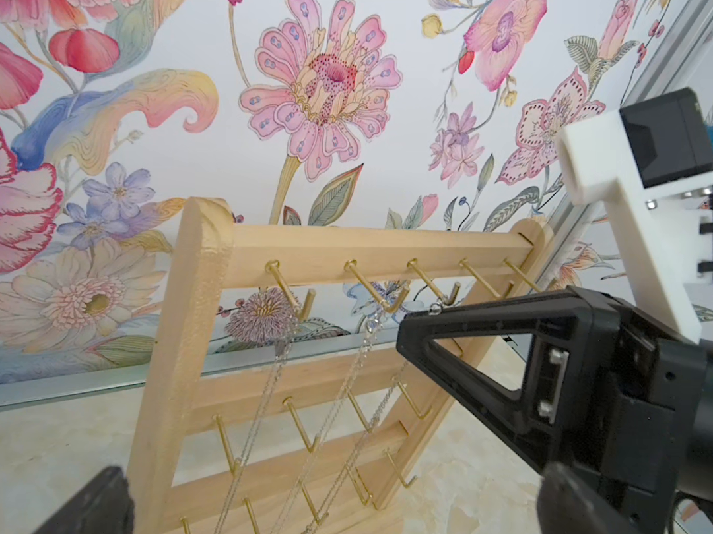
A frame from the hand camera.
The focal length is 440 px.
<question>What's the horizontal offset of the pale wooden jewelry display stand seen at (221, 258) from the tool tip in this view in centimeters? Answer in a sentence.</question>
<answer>My estimate is 4.2 centimeters left.</answer>
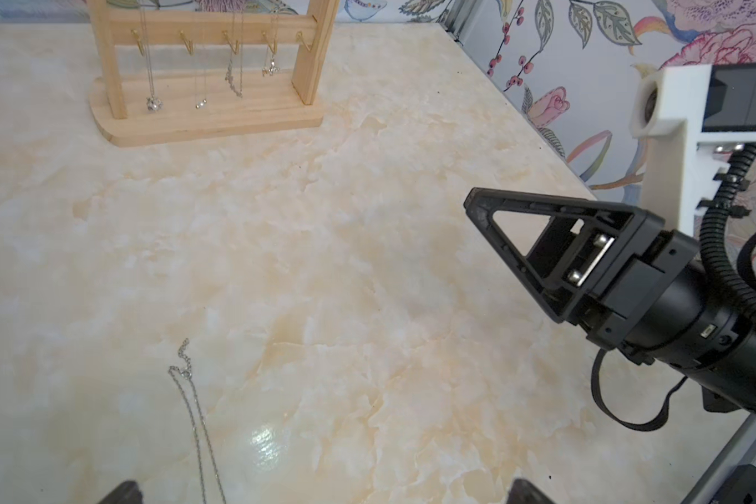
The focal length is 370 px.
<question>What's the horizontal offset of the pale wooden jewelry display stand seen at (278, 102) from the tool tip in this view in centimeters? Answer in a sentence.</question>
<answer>My estimate is 5.7 centimeters left.</answer>
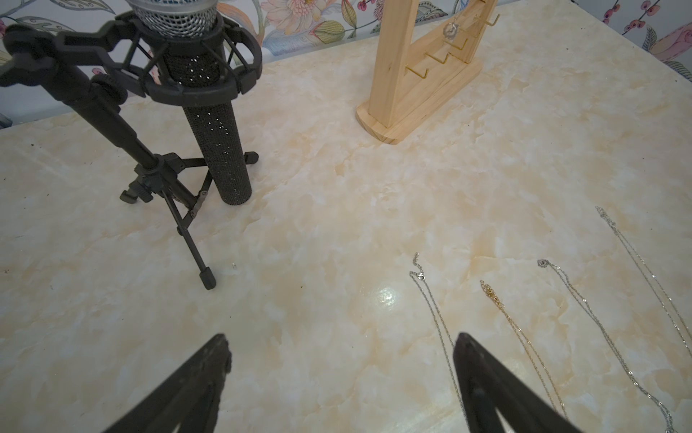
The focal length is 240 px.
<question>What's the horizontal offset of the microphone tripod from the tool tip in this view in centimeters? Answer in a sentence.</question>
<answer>My estimate is 17.0 centimeters left.</answer>
